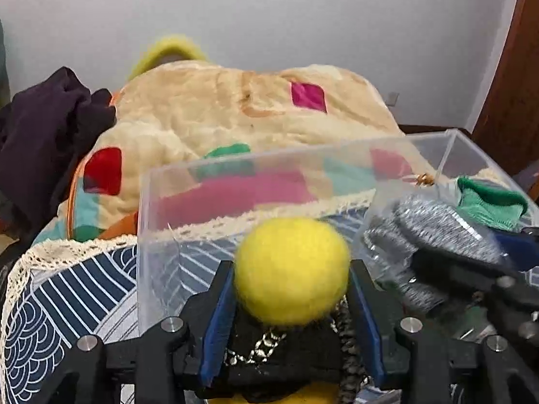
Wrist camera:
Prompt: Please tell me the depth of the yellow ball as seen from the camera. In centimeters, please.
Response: 10.4cm.

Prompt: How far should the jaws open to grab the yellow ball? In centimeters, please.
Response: 4.3cm, roughly.

